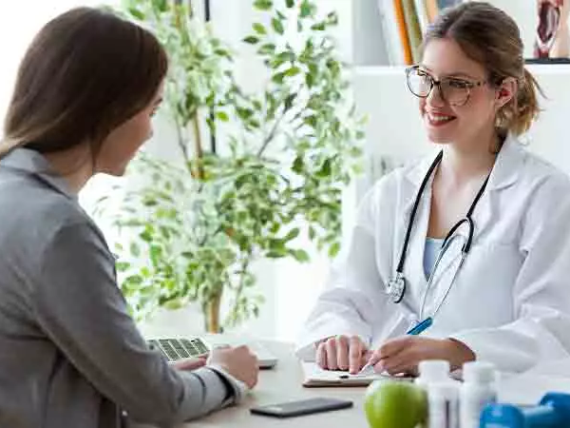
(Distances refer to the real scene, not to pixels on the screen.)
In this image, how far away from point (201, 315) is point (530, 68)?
1.45 meters

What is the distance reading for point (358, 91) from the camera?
4018 mm

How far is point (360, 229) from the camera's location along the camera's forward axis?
289 cm

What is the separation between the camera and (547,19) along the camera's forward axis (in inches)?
145

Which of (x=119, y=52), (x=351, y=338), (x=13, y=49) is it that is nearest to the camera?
(x=119, y=52)

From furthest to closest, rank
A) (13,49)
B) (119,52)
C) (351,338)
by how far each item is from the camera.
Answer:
(13,49)
(351,338)
(119,52)

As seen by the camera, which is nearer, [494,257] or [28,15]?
[494,257]

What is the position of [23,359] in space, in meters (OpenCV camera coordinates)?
(-0.38, 0.21, 1.98)

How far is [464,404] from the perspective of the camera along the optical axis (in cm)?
173

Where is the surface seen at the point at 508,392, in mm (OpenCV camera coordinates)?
(339, 270, 2070)

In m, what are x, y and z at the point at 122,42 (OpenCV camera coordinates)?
(-0.24, -0.26, 2.05)

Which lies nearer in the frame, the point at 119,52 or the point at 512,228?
the point at 119,52

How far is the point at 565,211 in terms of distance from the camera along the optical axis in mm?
2658

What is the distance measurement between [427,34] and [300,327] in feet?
6.35

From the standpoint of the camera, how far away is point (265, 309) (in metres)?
4.70

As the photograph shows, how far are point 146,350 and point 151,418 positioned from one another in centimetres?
11

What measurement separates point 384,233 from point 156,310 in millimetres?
1485

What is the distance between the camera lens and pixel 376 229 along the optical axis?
113 inches

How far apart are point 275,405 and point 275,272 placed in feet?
8.51

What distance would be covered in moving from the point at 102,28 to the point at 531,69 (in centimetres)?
187

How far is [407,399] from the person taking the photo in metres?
1.80

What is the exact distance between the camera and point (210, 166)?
4.05 meters

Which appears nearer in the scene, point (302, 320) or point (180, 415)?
point (180, 415)
